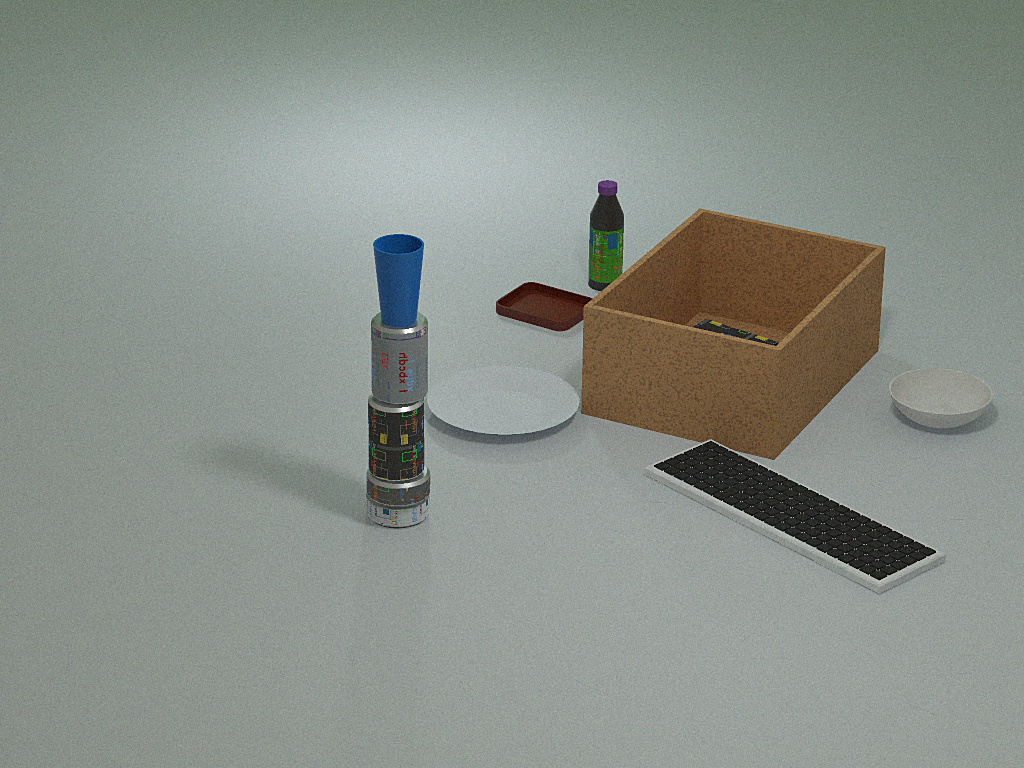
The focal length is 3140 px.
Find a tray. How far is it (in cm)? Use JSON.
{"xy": [543, 306], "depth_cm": 482.5}
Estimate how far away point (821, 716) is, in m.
3.79
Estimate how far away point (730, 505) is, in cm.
423.7
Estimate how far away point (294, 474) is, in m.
4.33
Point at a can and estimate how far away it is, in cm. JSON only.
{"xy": [399, 361], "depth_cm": 409.2}
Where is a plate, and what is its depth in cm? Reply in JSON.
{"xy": [503, 400], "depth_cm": 453.3}
